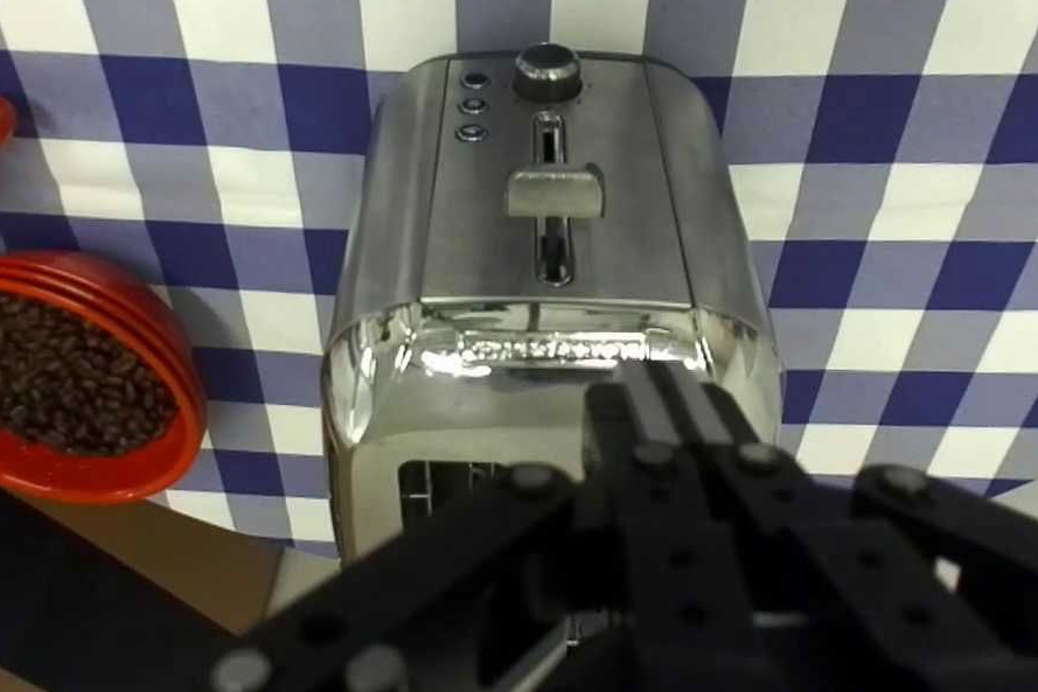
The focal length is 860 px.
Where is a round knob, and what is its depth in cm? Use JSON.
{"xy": [548, 77], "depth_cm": 32.0}
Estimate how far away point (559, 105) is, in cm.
32.1
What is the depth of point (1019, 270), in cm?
42.1
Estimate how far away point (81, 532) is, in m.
0.906
